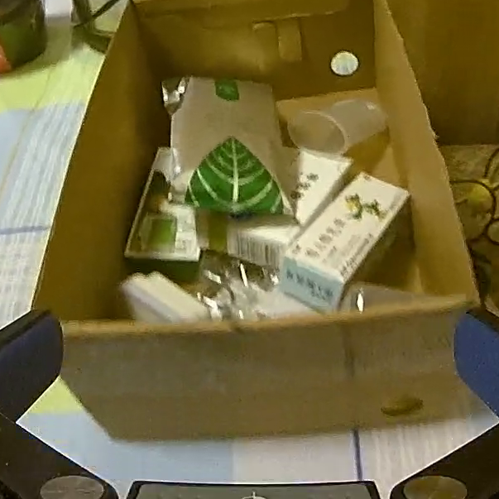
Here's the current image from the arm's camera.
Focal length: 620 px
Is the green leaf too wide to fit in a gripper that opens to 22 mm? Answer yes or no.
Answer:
Yes
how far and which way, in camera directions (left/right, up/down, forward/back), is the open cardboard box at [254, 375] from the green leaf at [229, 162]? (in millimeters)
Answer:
Right: 16 mm / down: 106 mm / back: 121 mm
